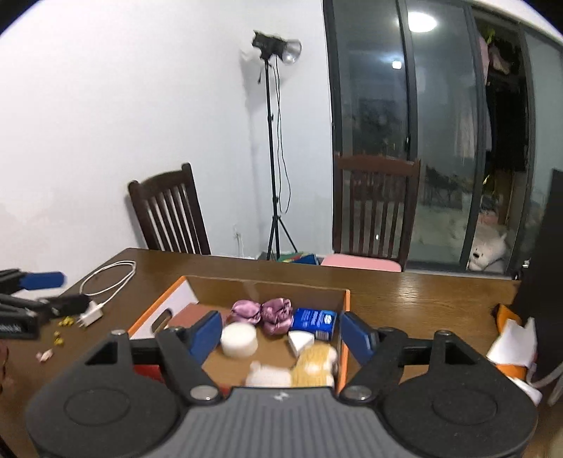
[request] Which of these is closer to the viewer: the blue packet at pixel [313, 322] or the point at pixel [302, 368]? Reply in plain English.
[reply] The point at pixel [302, 368] is closer.
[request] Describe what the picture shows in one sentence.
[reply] A black two-fingered gripper is held over a brown table with an open divided box of small items on it, with wooden chairs, a lamp on a stand and glass-fronted cabinets behind.
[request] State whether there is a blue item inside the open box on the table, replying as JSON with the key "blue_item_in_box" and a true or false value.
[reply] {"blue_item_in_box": true}
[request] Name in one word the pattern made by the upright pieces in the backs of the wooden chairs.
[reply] Slatted
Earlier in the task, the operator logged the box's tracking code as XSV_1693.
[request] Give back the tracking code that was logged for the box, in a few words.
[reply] The code is XSV_1693
